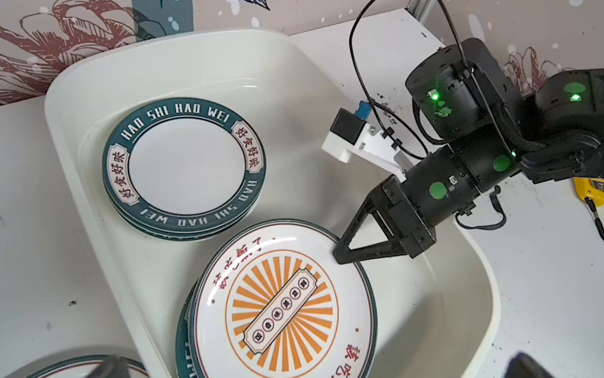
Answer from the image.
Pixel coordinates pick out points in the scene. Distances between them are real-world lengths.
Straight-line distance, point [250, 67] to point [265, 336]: 340 mm.
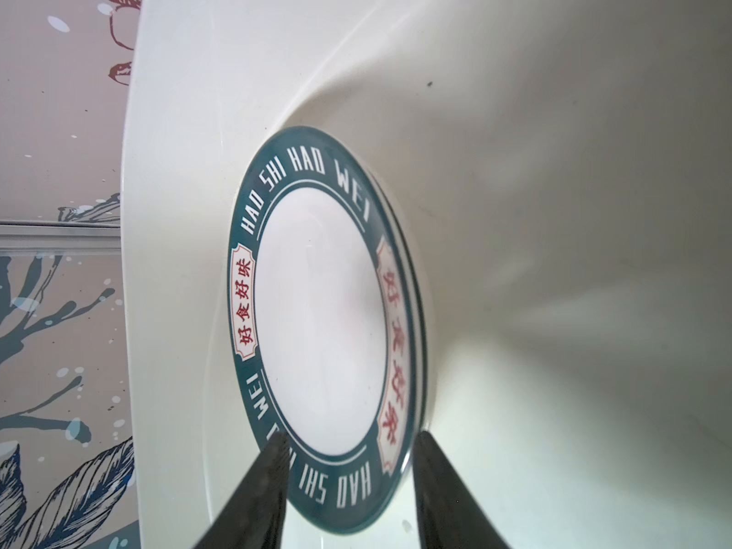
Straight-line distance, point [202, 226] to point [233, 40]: 137 mm.
